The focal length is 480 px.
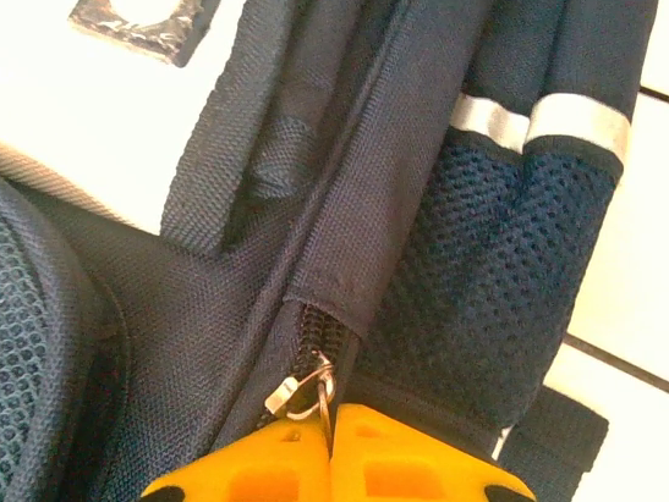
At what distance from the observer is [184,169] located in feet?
0.413

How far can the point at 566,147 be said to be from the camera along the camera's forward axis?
136 millimetres

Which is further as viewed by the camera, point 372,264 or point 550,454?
point 550,454

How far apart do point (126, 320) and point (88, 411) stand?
0.077 ft

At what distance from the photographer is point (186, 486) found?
63mm

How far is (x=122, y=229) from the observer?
0.130 m

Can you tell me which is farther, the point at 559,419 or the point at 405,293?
the point at 559,419

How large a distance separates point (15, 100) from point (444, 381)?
0.145 meters

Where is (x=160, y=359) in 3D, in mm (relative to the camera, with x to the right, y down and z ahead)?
(-43, 27, 119)

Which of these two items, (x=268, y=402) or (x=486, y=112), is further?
(x=486, y=112)

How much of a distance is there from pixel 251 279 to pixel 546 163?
0.282ft

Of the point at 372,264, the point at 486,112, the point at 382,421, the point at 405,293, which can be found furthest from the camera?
the point at 486,112

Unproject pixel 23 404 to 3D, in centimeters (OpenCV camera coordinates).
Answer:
(-6.8, 3.4, 10.3)

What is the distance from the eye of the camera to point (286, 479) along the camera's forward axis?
2.71 inches

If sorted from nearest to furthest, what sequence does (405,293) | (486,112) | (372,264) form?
(372,264) < (405,293) < (486,112)

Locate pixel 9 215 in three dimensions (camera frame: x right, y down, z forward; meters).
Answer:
(-0.080, -0.009, 0.116)

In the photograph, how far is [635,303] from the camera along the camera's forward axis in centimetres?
16.3

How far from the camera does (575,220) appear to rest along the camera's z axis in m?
0.128

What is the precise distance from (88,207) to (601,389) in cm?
16.6

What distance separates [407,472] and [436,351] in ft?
0.165

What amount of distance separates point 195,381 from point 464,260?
0.244ft

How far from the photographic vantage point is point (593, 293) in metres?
0.165

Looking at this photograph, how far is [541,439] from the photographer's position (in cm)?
14.4
